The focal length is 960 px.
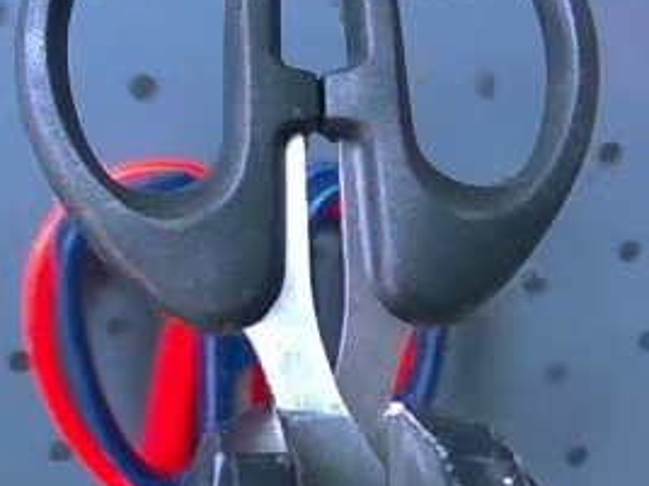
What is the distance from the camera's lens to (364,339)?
3.99 inches

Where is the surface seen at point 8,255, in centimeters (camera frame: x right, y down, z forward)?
(-7.0, 0.3, 20.8)

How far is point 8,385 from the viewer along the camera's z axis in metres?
0.214

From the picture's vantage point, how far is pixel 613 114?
0.224 m

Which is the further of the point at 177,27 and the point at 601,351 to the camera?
the point at 601,351

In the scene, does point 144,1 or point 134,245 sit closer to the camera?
point 134,245

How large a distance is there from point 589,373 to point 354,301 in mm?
152

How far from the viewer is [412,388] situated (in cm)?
21.7

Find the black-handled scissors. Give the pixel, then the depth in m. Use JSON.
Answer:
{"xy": [306, 93], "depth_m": 0.103}

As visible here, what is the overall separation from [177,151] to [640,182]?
106mm

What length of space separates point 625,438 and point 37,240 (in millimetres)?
153

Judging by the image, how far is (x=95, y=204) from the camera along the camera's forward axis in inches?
3.79

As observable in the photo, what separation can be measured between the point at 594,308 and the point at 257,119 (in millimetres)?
154

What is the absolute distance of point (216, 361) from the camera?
0.203 m

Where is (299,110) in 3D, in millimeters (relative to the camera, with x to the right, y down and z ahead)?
(-3, -14, 102)

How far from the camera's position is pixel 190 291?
0.317 feet

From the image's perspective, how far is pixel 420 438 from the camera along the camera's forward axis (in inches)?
3.56
